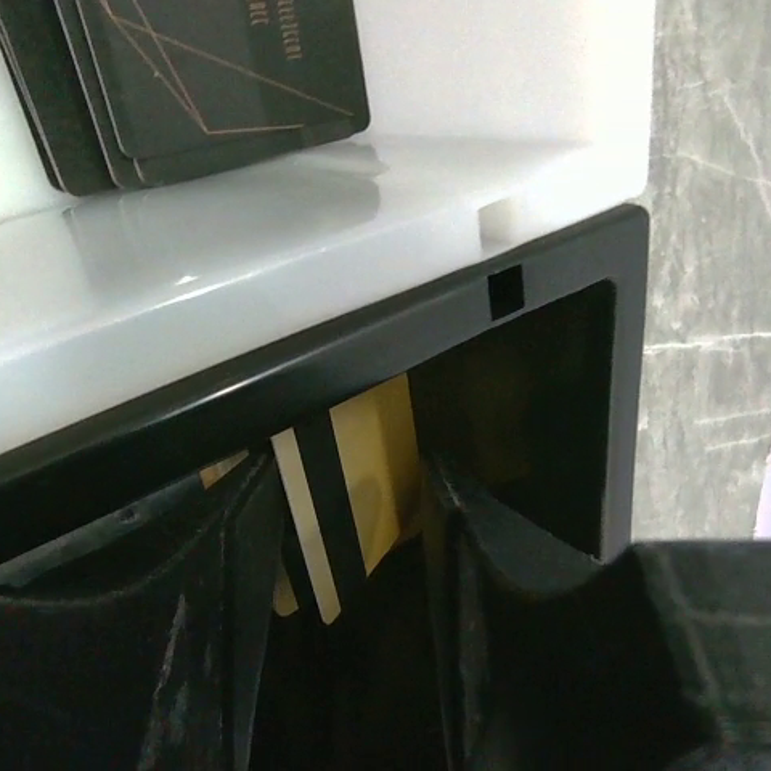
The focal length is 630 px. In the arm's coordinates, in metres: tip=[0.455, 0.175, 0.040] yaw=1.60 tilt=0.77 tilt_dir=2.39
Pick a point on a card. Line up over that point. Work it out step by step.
Card: pixel (28, 28)
Going straight down, the gripper lands at: (300, 407)
Offset right in the picture ≈ -0.053 m
Offset up in the picture ≈ 0.088 m
Picture right, in the arm's axes = (cos(yaw), sin(yaw)) = (cos(1.60), sin(1.60)) = (-0.029, 1.000)
Picture up, in the arm's axes = (-sin(yaw), cos(yaw)) = (-1.000, -0.029)
Move = offset right × picture right + offset up × picture up = -0.053 × (-0.029, 1.000) + 0.088 × (-1.000, -0.029) = (-0.086, -0.056) m
Goal = tip + move = (0.455, 0.175) + (-0.086, -0.056) = (0.369, 0.119) m
Distance to move = √((-0.086)² + (-0.056)²) = 0.103 m
Lined up already (within 0.02 m)? 0.103 ≥ 0.02, so no
